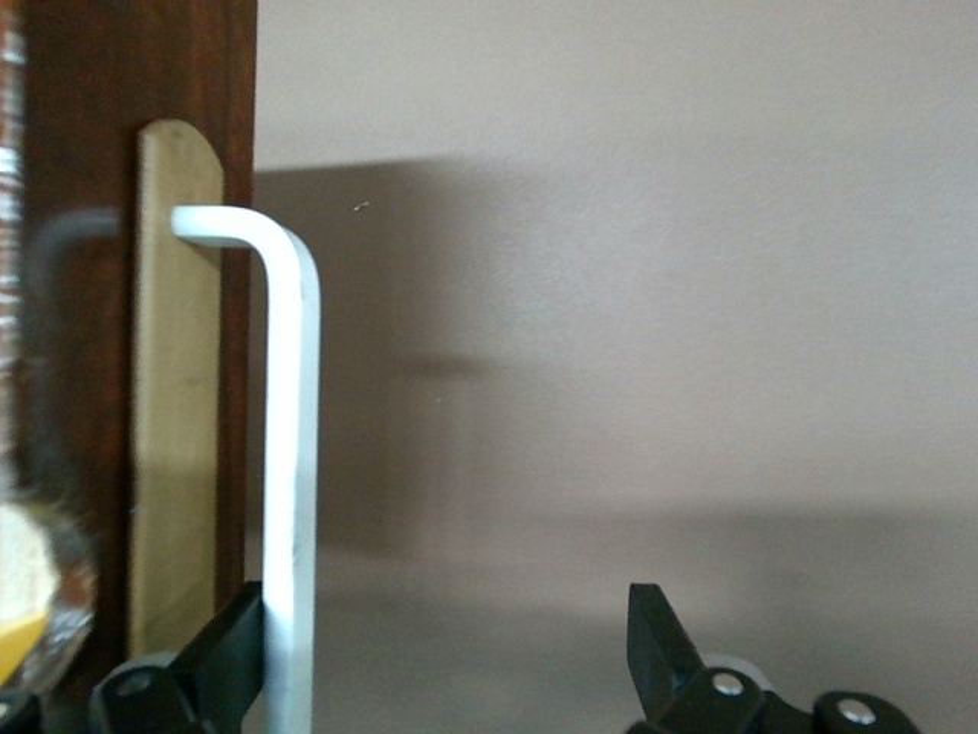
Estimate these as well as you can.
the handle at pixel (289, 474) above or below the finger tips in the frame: Above.
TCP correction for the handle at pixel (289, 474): Left: 3.6 centimetres, up: 4.2 centimetres.
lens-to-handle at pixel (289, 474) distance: 13.3 centimetres.
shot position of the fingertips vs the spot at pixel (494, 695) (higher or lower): Higher.
